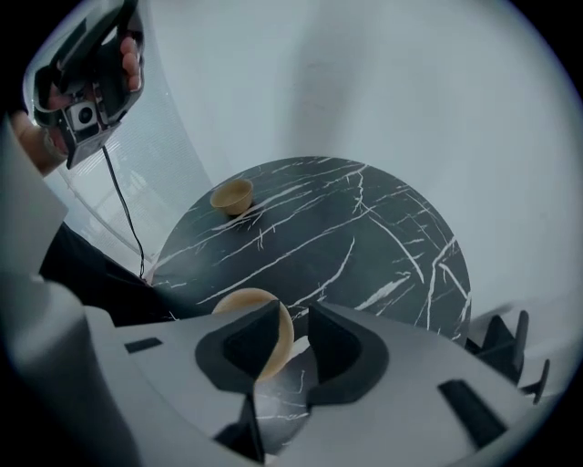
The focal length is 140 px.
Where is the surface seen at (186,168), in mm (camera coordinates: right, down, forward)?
(-1011, -613, 1038)

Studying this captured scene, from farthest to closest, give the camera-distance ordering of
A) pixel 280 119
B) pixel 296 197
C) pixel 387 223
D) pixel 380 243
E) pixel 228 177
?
1. pixel 228 177
2. pixel 280 119
3. pixel 296 197
4. pixel 387 223
5. pixel 380 243

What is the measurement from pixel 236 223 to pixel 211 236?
71 mm

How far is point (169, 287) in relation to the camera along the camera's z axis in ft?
0.788

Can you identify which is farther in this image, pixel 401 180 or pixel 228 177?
pixel 228 177

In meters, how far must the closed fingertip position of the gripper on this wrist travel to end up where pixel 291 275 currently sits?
0.136

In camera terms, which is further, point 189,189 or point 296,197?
point 189,189

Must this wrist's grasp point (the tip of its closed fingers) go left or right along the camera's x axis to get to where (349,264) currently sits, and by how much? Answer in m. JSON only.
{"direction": "right", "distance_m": 0.110}

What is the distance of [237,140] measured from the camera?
3.111 ft

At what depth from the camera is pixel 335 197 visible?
14.00 inches

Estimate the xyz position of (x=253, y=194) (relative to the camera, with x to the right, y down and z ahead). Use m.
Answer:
(-0.121, -0.117, 0.404)

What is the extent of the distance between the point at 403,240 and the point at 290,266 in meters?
0.249

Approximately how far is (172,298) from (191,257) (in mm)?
104

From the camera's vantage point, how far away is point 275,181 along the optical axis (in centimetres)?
43.6

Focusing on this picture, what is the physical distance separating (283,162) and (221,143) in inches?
42.90

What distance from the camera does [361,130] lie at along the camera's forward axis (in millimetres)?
402

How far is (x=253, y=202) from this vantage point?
0.379 m

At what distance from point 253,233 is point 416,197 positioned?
48.1 cm

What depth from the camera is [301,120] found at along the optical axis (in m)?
0.528

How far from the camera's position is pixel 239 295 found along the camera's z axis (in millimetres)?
176

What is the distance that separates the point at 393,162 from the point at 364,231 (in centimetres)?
34.2

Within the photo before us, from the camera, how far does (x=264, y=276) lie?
9.57 inches

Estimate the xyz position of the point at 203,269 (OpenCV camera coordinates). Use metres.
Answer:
(-0.195, 0.079, 0.263)

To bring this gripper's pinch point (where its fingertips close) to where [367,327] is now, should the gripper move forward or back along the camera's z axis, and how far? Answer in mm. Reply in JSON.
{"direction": "back", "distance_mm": 42}

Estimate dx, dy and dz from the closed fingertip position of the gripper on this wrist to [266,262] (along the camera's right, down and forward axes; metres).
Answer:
(-0.045, 0.004, 0.154)

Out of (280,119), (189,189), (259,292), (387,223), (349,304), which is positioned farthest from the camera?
(189,189)

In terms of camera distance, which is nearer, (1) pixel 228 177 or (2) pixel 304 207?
(2) pixel 304 207
